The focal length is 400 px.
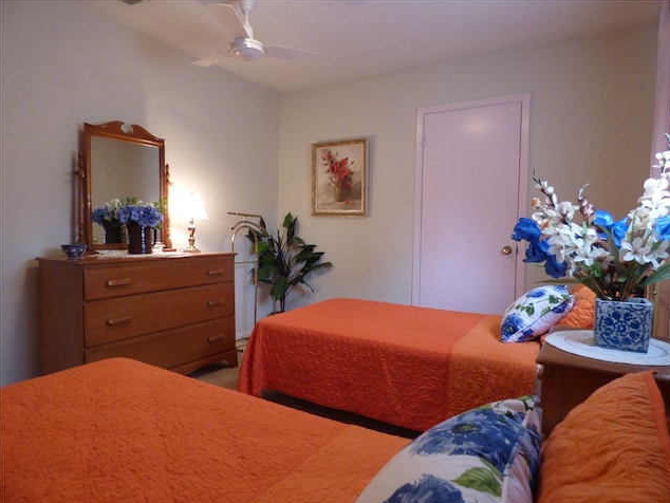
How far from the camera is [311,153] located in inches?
172

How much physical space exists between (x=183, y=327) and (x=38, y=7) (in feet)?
7.36

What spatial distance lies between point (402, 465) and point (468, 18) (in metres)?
3.06

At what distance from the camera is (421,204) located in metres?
3.75

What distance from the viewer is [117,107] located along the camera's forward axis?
2.99 metres

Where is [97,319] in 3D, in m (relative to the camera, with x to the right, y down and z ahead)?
(-1.42, 0.41, 2.39)

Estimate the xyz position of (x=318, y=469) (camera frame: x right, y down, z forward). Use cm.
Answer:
(-4, 48, 88)

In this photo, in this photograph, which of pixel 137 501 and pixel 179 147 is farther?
pixel 179 147

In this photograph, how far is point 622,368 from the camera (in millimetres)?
1152

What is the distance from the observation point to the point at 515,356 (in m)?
1.81

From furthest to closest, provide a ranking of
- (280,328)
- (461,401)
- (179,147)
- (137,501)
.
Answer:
1. (179,147)
2. (280,328)
3. (461,401)
4. (137,501)

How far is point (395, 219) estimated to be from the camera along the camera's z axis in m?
3.89

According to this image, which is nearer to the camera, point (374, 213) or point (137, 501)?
point (137, 501)

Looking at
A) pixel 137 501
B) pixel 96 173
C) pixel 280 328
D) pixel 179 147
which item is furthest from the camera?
pixel 179 147

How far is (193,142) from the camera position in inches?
141

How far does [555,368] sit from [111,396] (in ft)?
4.49

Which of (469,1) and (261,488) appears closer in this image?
(261,488)

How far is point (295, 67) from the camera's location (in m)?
3.71

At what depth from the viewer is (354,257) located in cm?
415

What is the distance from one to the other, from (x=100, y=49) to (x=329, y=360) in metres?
2.70

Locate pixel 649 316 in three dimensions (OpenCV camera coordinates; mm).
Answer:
(1002, 207, 1268)

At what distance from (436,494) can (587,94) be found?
11.4 feet

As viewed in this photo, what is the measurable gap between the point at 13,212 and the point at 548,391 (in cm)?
298
